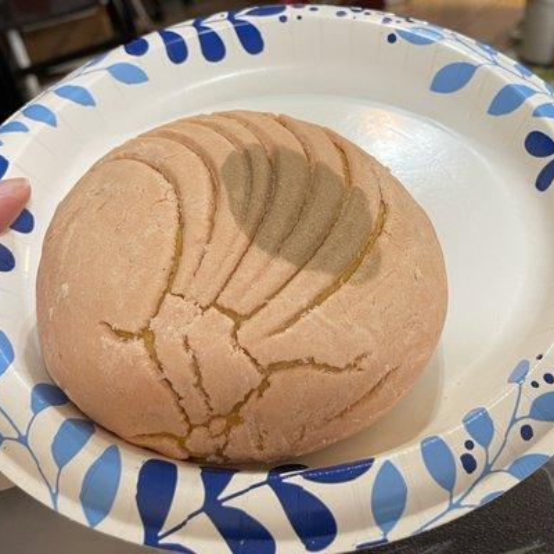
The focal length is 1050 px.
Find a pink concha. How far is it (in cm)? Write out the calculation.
Position in the image: (240, 288)
Opposite edges: (38, 297), (445, 280)
Apparent size = √((445 - 38)² + (297 - 280)²) = 407 px
True size ≈ 13.3 cm
Depth = focal length × true size / apparent size = 1050 × 13.3 / 407 = 34.3 cm
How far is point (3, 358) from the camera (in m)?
0.361
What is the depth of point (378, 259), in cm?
34.8
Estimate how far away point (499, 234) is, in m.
0.409
